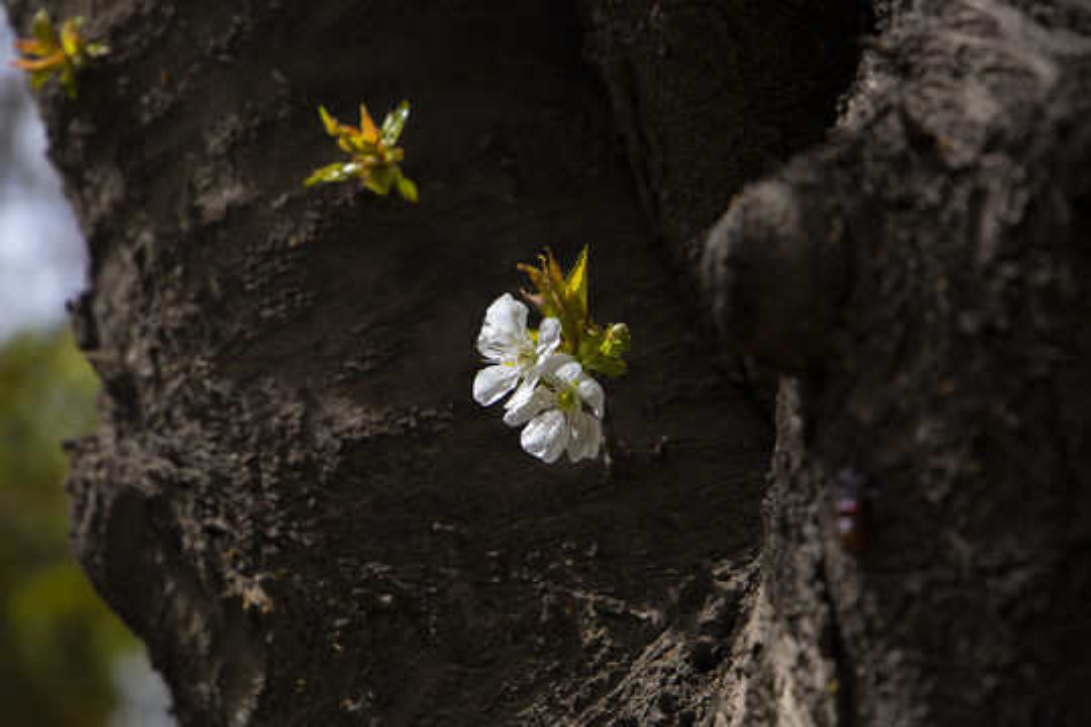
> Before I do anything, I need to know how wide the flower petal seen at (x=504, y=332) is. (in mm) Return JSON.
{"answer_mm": 13}
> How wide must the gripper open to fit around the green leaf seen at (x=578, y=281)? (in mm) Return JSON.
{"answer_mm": 6}
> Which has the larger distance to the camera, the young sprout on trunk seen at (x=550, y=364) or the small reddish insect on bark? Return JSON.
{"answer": "young sprout on trunk"}
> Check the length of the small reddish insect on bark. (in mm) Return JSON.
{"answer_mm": 17}
